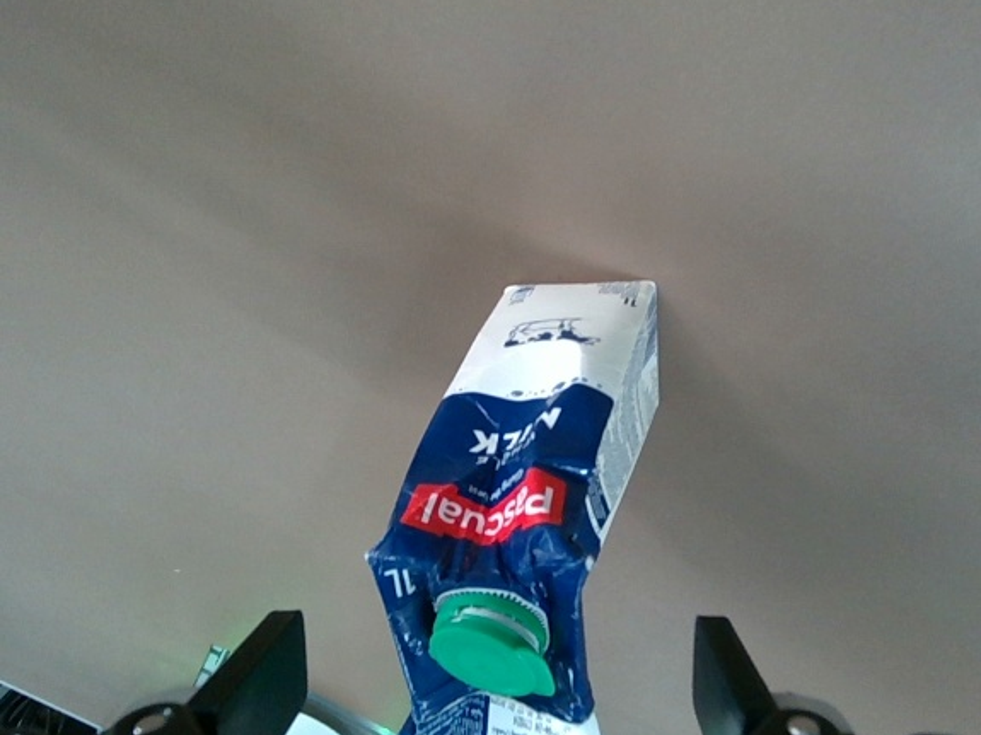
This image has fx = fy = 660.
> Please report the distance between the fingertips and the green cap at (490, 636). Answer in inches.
0.2 in
